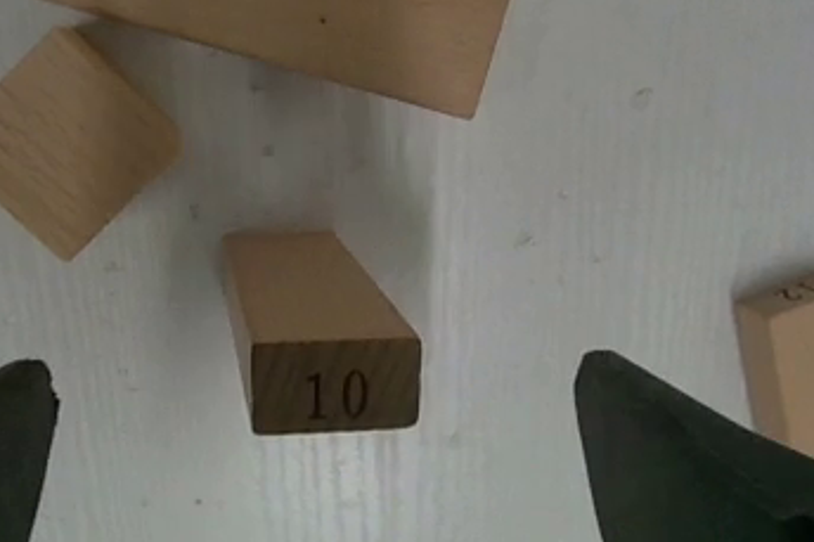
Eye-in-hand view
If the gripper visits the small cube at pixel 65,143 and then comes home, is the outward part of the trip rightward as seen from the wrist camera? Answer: No
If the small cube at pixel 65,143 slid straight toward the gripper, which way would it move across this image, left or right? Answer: Right
